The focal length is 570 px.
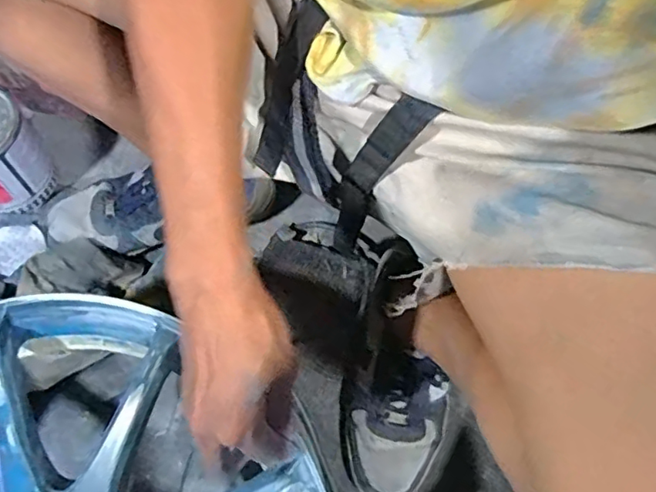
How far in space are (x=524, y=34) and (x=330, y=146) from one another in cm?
21.1

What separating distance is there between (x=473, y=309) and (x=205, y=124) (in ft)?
0.677

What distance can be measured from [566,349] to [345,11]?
0.224 meters

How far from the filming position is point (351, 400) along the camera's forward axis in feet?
2.004

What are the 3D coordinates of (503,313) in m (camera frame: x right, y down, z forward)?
(0.101, 0.038, 0.341)

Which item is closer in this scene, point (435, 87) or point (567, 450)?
point (567, 450)

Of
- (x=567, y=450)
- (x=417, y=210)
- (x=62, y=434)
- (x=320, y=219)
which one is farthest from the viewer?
(x=320, y=219)

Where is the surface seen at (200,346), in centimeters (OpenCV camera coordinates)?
(-7.8, 6.0, 34.2)

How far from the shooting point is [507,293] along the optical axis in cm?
34.3

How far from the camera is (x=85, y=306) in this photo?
0.442m

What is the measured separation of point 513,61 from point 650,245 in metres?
0.118

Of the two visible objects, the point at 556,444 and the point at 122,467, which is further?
the point at 122,467

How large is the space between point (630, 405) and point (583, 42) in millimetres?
152

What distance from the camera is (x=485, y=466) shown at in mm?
644

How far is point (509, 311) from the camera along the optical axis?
33.7 centimetres

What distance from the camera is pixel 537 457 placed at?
0.943 ft

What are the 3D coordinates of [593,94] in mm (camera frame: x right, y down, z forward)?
(116, -68, 252)

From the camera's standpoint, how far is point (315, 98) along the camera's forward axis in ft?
1.270

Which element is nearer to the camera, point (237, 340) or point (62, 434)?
point (237, 340)

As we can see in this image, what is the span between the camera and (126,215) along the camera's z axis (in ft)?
1.978

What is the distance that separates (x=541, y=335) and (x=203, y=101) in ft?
0.724

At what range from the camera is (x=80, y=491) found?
42.2cm

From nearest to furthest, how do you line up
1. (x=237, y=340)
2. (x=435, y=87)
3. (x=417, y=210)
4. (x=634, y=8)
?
(x=634, y=8)
(x=435, y=87)
(x=237, y=340)
(x=417, y=210)
